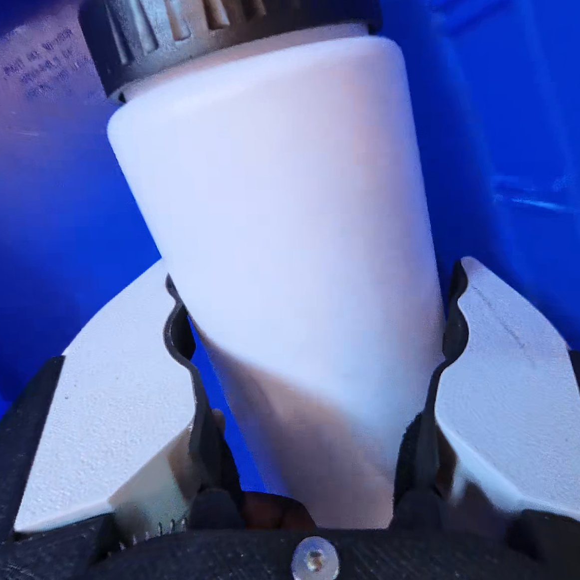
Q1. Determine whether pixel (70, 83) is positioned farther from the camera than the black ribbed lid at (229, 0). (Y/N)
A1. Y.

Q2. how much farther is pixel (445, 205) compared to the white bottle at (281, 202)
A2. 56 millimetres.

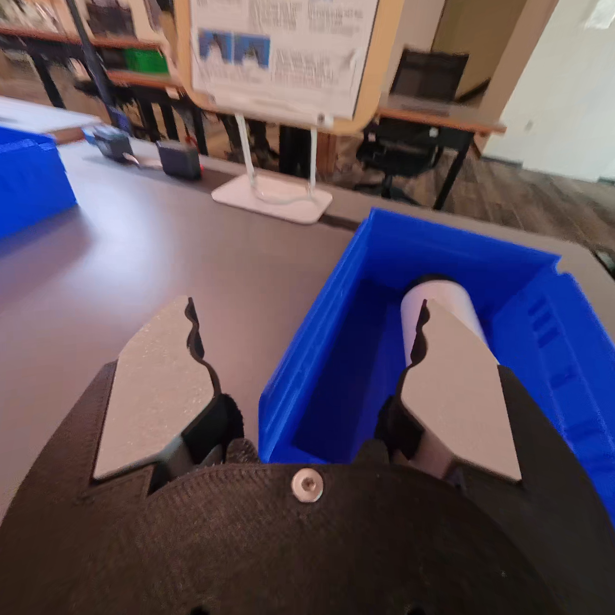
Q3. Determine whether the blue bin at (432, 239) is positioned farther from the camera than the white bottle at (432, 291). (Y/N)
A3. Y.

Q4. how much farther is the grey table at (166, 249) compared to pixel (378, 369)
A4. 113 millimetres.

